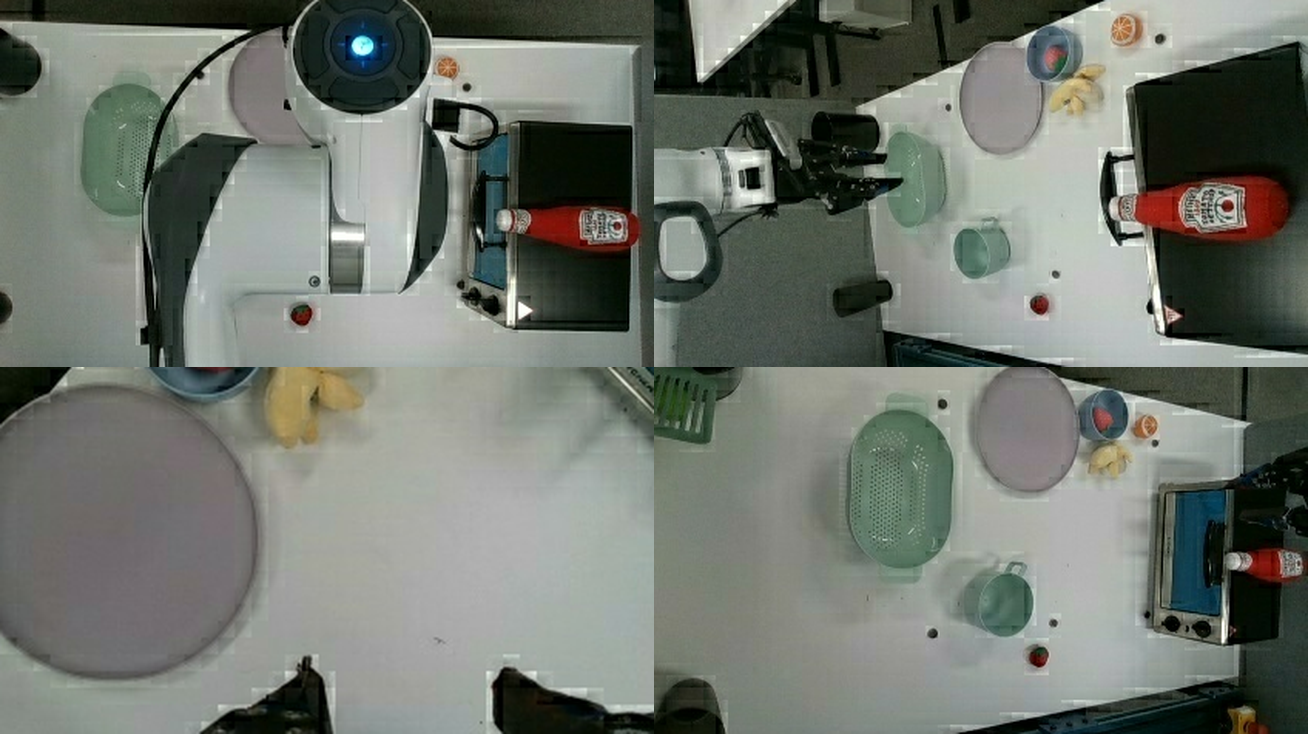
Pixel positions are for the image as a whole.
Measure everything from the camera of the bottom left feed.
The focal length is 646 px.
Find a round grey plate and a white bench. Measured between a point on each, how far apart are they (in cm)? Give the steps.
Round grey plate: pixel (111, 529), depth ≈ 53.3 cm
White bench: pixel (420, 533), depth ≈ 55.6 cm
Offset in the image plane ≈ 25.8 cm
Depth offset = 55.6 - 53.3 = 2.3 cm
Total distance = √(offset in the image plane² + depth offset²) = √(25.8² + 2.3²) = 25.9 cm
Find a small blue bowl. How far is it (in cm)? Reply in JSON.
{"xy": [200, 384], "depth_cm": 52.9}
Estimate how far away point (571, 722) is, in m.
0.138
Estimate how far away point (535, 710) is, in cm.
15.8
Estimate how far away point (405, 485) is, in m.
0.553
